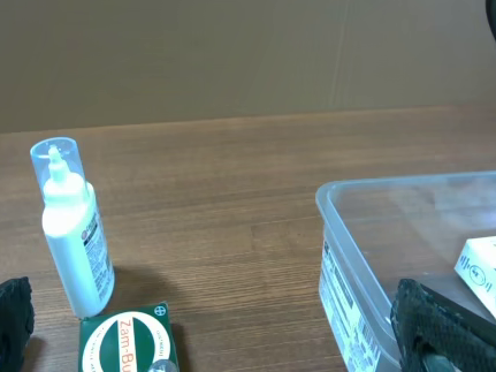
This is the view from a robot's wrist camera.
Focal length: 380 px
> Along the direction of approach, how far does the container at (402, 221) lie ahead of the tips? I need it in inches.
Along the tool axis, the container at (402, 221) sits beyond the tool tip by 6.8 inches.
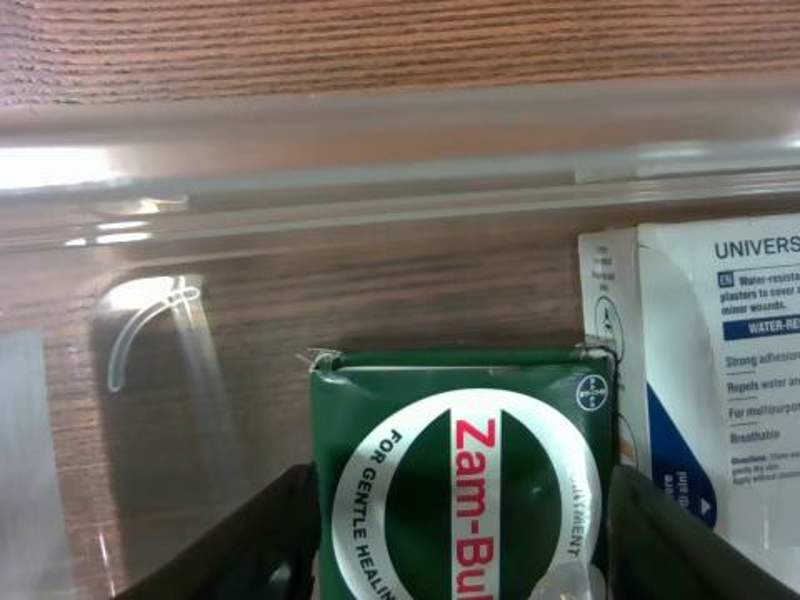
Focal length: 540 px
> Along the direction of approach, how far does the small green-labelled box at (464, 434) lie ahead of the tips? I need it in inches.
Along the tool axis, the small green-labelled box at (464, 434) sits beyond the tool tip by 0.3 inches.
